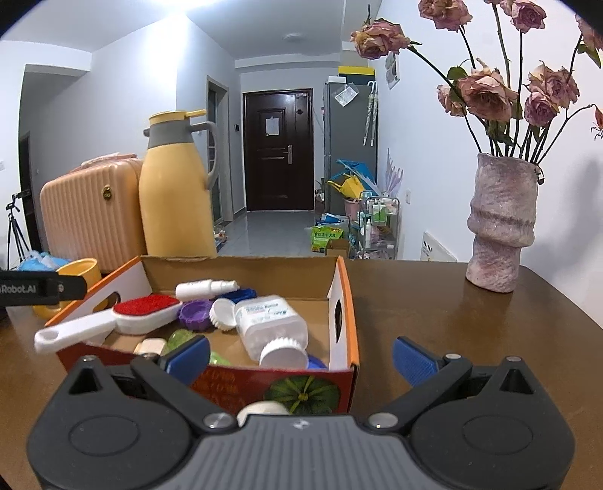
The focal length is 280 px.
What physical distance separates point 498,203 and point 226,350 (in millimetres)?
456

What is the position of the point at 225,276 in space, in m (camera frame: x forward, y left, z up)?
(0.410, 0.115, -0.005)

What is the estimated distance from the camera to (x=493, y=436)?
0.042 m

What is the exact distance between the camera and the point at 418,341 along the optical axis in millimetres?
317

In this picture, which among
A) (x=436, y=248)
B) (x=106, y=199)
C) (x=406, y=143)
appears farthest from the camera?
(x=406, y=143)

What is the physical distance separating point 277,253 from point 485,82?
108.51 inches

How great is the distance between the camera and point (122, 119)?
2.213 m

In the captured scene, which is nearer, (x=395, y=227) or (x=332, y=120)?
(x=395, y=227)

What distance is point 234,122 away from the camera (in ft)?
12.677

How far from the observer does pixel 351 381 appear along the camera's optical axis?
7.38 inches

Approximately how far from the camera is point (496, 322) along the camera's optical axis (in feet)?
1.108

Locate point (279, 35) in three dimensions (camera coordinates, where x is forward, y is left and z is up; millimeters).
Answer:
(2739, 304, 3144)

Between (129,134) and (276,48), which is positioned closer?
(129,134)

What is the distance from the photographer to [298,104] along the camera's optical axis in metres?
3.907

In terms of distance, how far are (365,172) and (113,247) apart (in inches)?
90.66

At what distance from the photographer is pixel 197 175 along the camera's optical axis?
0.449 m

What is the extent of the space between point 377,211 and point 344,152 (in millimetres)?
1226
